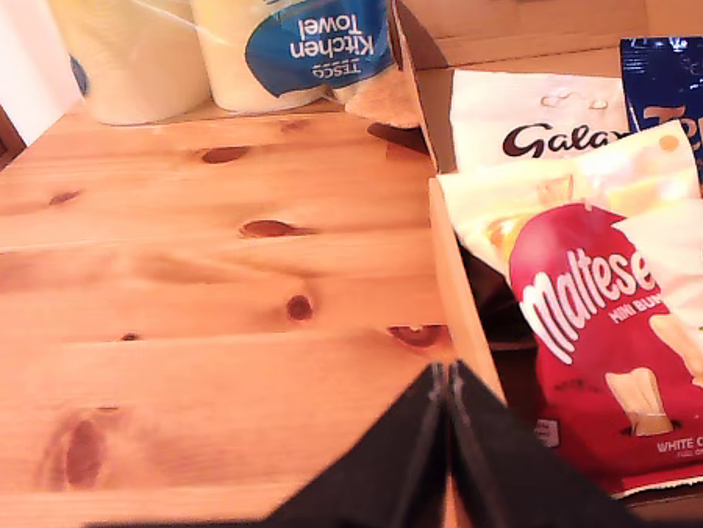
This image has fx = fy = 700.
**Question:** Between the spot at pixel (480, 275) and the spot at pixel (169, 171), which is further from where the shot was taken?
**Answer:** the spot at pixel (169, 171)

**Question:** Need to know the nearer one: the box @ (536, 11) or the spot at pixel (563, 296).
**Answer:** the spot at pixel (563, 296)

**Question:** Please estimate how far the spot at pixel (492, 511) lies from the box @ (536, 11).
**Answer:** 47.3 cm

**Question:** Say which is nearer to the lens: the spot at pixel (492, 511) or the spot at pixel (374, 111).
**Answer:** the spot at pixel (492, 511)

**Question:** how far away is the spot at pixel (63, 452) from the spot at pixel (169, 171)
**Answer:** 28.0 cm

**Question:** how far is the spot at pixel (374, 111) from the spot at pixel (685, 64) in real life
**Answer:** 27.6 cm

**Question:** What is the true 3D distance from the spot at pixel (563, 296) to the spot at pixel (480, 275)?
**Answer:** 3.9 cm

